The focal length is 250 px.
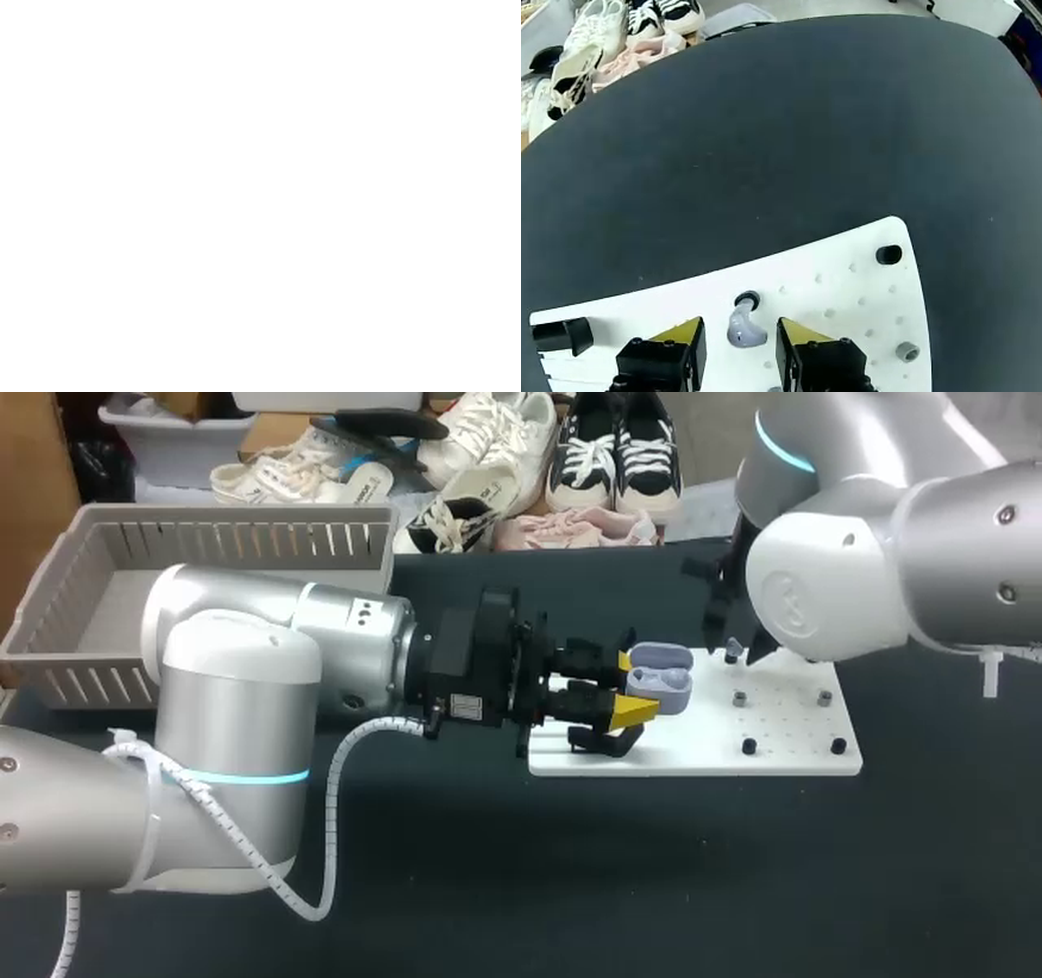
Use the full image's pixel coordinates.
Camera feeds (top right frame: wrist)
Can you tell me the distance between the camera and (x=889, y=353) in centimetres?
11.7

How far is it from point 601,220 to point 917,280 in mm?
212

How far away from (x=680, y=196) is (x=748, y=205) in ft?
0.14

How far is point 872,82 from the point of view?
6.77 inches

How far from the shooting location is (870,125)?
0.16 m

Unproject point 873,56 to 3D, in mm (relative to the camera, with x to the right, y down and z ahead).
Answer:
(82, -119, 180)

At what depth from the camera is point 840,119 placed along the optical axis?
0.16m

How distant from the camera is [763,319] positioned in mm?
122

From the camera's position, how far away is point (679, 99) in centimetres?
16.7

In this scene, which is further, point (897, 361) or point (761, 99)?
point (761, 99)

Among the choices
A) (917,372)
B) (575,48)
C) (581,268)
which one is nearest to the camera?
(917,372)

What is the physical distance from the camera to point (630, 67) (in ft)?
1.23

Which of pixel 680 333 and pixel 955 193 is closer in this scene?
pixel 680 333

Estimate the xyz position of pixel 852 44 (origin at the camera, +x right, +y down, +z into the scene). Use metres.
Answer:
(0.065, -0.131, 0.183)

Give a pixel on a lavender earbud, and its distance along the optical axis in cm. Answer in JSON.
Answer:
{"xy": [745, 323], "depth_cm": 9.4}

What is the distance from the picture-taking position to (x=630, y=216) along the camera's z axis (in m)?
0.14

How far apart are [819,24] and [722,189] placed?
6.94 inches
